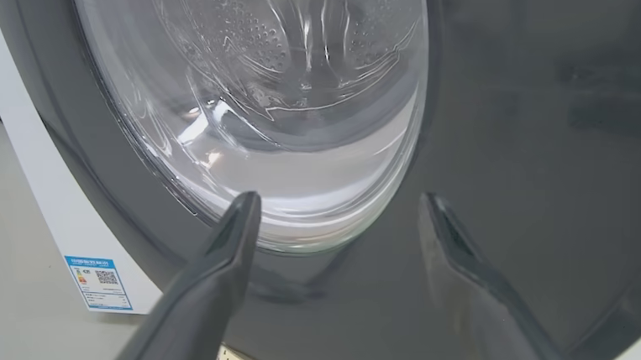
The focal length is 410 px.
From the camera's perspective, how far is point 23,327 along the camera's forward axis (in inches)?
24.22

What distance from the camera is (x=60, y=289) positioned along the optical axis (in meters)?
0.67

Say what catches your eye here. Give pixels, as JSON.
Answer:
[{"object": "glass bowl", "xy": [272, 62]}]

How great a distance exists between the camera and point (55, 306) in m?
0.65

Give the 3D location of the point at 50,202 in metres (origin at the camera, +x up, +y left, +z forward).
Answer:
(-0.026, 0.311, 0.487)

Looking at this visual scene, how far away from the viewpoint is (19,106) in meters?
0.41

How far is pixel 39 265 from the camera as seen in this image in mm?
711

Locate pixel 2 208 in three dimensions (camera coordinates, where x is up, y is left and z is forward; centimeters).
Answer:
(-5.6, 62.6, 82.9)

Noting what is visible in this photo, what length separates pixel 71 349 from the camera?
23.19 inches

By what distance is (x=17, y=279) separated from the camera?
27.07 inches

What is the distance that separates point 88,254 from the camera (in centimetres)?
53.5
